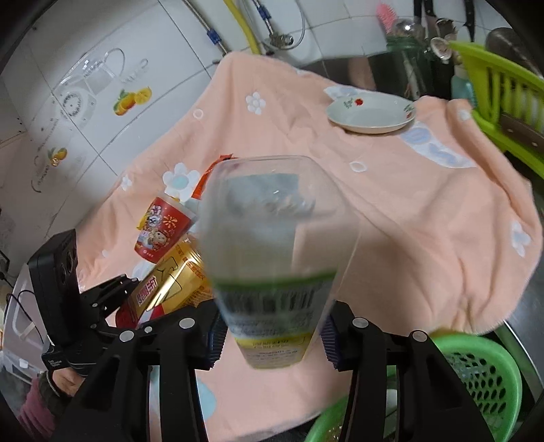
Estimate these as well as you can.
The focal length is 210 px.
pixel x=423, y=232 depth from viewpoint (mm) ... 164
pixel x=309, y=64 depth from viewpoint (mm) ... 434
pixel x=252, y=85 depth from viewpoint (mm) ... 349
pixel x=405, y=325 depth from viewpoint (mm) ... 140
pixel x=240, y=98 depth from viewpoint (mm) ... 366
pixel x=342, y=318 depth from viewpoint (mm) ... 82
